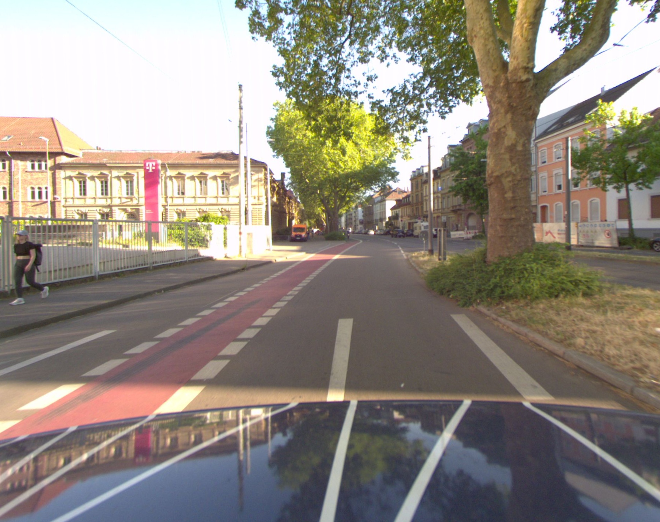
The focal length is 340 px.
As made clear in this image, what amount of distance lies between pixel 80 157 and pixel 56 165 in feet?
9.63

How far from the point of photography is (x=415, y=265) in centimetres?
1401

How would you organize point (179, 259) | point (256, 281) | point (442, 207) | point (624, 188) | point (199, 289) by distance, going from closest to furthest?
point (199, 289) → point (256, 281) → point (179, 259) → point (624, 188) → point (442, 207)

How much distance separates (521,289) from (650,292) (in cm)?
489

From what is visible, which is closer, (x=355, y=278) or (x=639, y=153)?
(x=355, y=278)

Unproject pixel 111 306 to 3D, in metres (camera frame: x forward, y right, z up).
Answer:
(8.62, -5.19, -1.04)

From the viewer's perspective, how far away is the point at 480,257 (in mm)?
7687

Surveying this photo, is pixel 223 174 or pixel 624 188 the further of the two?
pixel 223 174

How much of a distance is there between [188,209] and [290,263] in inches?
1186

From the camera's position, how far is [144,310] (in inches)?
333

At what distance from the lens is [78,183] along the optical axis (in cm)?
4335

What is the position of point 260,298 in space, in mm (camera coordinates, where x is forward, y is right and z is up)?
(9069, -1769, -959)

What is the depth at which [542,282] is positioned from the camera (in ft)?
19.6

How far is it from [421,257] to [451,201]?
164ft

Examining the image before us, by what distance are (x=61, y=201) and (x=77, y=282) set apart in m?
41.8

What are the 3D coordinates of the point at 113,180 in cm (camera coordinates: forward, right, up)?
(4314, -2662, 1018)

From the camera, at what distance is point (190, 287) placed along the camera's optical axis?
11.6m

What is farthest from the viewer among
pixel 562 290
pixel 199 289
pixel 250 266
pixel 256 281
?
pixel 250 266

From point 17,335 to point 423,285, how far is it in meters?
8.77

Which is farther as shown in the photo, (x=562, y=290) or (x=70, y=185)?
(x=70, y=185)

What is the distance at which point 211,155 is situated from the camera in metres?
46.1

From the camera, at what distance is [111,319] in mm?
7712

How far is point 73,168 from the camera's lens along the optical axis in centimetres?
4294
